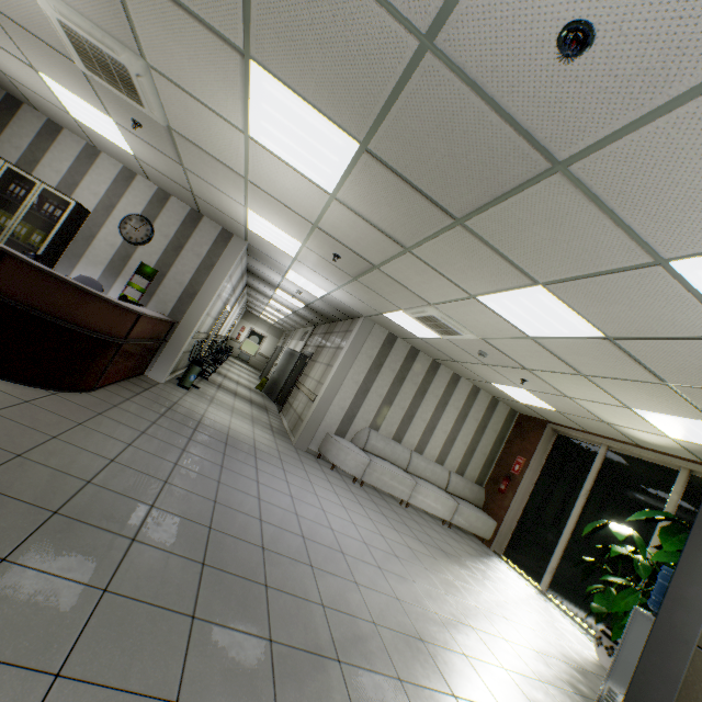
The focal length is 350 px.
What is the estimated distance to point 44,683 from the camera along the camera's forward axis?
4.49 feet

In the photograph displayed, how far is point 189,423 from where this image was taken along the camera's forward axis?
5.36m

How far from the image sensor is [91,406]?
4.10 metres

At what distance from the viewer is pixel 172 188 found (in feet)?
20.8

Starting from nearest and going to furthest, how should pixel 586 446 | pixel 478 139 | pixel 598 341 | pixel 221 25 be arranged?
1. pixel 478 139
2. pixel 221 25
3. pixel 598 341
4. pixel 586 446

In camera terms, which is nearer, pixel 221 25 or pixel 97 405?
pixel 221 25

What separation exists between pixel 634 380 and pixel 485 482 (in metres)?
5.88

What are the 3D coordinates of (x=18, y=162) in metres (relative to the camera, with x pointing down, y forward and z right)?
(-3.29, 6.14, -5.82)

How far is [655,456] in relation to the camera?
6.20 m

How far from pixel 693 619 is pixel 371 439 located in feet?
18.3

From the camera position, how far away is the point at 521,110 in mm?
1853

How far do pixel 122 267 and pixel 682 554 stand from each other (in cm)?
884

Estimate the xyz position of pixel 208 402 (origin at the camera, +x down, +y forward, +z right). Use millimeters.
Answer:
(1084, 7461, -3019)

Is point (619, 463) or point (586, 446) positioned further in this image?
point (586, 446)

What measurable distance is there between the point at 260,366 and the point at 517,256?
23.3m

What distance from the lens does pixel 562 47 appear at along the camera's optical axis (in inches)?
56.7

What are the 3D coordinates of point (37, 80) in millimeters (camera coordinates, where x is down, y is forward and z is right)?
(-3743, 4859, -4335)

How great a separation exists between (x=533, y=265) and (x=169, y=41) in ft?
11.4

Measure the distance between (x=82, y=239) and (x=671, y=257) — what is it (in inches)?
326

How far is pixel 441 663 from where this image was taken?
2861mm

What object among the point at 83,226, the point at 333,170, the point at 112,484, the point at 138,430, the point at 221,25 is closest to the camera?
the point at 221,25

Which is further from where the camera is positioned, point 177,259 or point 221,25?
point 177,259

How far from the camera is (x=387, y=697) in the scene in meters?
2.21
